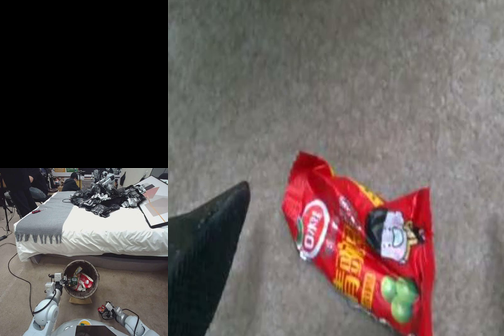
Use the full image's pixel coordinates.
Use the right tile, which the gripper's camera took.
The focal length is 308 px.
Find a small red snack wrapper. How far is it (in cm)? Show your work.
Location: (365, 249)
Endpoints: (290, 231), (434, 273)
Size in the image = √((434 - 290)² + (273 - 231)²) = 150 px
True size ≈ 6.5 cm
Distance from the camera = focal length · true size / size in the image = 308 · 6.5 / 150 = 13.3 cm
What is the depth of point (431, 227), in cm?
13.5
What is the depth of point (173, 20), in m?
0.161
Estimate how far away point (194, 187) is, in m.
0.145
